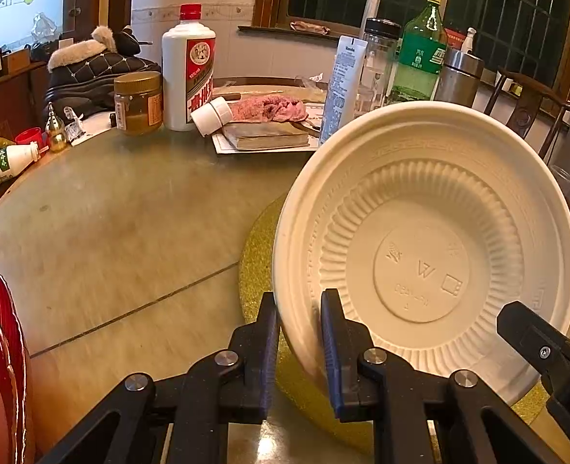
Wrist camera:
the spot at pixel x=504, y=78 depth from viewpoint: 97 cm
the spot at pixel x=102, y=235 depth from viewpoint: 26 cm
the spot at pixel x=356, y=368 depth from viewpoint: 8 cm
